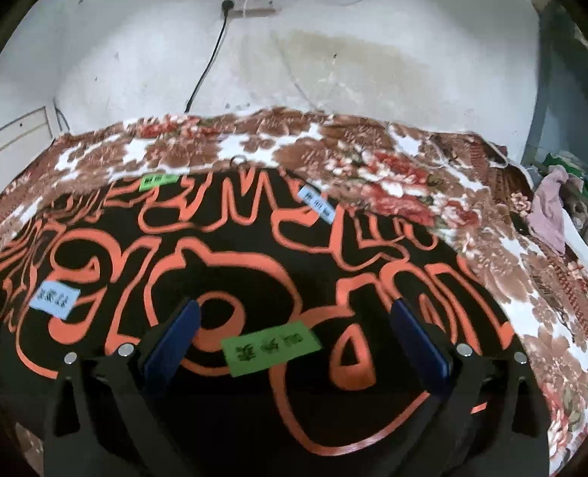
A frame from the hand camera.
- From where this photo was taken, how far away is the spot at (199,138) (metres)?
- Close to 0.531 metres.
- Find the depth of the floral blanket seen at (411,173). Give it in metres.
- It's about 0.491 metres away.
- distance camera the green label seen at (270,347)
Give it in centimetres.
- Around 11.1 centimetres.
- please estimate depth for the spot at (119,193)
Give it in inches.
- Roughly 7.9 inches from the viewpoint.
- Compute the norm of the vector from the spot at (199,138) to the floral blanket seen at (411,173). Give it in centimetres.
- Roughly 53.8 centimetres in a straight line.
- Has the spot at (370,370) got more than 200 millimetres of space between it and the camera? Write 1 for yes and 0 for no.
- 0
